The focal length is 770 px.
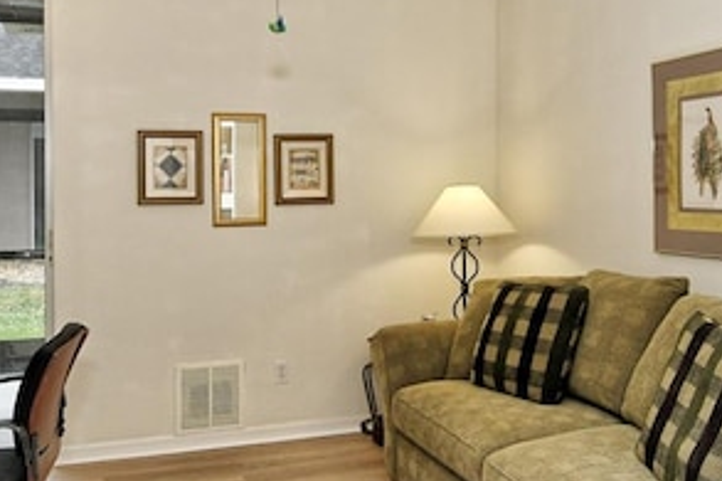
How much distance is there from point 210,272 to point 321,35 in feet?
4.79

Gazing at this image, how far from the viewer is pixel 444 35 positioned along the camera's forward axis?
4526 mm

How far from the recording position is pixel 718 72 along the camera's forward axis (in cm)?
295

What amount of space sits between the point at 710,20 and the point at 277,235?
237 cm

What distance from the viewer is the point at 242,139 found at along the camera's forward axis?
4162mm

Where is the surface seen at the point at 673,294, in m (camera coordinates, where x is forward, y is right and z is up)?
(3.03, 1.22, -0.21)

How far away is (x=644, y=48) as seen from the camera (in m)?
3.35

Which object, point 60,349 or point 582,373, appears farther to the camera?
point 582,373

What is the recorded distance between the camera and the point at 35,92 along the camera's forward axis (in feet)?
12.9

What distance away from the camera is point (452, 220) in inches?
159

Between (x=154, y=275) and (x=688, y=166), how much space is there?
263 cm

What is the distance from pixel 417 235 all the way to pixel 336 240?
19.3 inches

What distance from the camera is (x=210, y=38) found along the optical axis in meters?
4.07

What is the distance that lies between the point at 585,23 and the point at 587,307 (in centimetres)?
145

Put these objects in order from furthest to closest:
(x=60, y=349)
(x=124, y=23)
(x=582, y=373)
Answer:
(x=124, y=23)
(x=582, y=373)
(x=60, y=349)

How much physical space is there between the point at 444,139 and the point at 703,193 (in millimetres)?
1777

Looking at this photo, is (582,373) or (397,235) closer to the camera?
(582,373)

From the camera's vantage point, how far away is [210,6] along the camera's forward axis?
4058mm

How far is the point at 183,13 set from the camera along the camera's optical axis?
4010mm

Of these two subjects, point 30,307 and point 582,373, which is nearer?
point 582,373

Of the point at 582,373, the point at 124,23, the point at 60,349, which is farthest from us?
the point at 124,23

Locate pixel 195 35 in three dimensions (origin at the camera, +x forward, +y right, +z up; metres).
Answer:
(4.05, -0.89, 1.10)

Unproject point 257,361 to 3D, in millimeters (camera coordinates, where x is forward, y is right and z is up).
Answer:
(4221, -574, -661)
